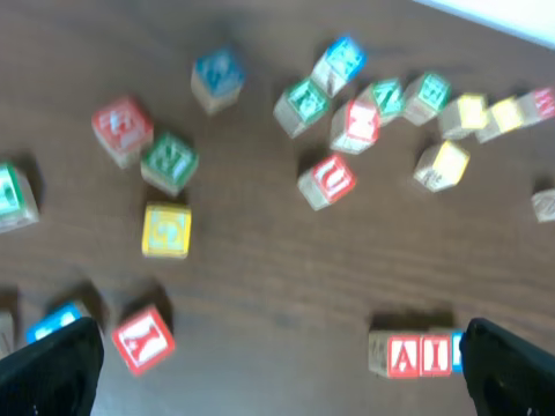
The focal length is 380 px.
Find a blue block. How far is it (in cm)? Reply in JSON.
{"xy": [219, 69], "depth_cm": 28.5}
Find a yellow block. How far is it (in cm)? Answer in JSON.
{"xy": [167, 229], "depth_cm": 25.3}
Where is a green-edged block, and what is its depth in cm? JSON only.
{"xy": [169, 162], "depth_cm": 26.2}
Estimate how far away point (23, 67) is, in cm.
27.1
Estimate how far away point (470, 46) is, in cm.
42.0
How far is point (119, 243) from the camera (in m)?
0.27
